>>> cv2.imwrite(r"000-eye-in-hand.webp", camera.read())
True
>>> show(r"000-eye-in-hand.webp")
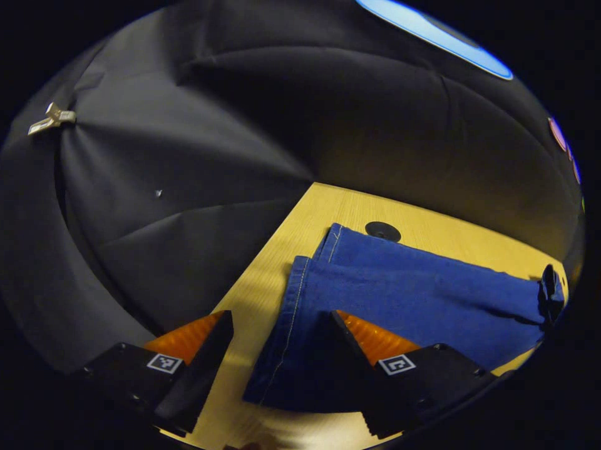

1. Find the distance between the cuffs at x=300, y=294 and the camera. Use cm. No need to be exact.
18 centimeters.
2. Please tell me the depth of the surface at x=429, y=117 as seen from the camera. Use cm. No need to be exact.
20 centimeters.
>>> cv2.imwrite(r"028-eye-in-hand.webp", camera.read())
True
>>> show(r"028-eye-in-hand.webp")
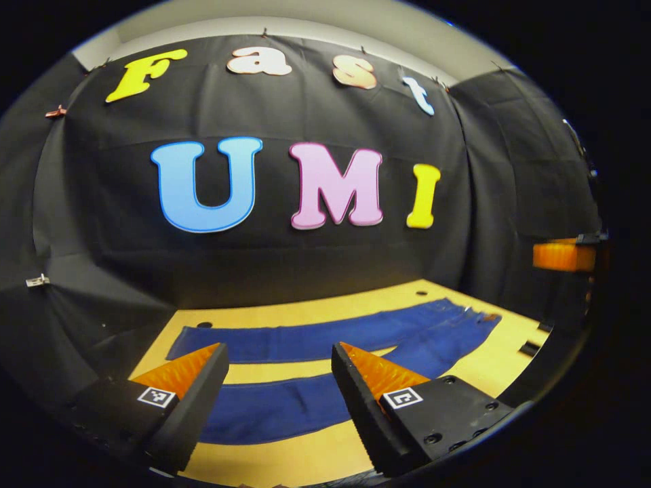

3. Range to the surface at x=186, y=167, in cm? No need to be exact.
44 centimeters.
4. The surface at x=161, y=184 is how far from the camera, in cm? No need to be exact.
43 centimeters.
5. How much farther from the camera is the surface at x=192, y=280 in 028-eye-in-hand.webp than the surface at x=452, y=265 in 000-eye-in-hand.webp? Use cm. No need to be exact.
35 centimeters.
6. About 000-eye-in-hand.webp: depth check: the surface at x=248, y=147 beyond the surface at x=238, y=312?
Yes.
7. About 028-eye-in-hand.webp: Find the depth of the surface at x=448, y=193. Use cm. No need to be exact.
92 centimeters.
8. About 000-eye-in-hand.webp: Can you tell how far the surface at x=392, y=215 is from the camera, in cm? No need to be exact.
33 centimeters.
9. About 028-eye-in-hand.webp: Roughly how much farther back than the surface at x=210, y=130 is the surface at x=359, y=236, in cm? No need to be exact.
29 centimeters.
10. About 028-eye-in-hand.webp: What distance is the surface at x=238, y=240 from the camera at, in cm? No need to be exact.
57 centimeters.
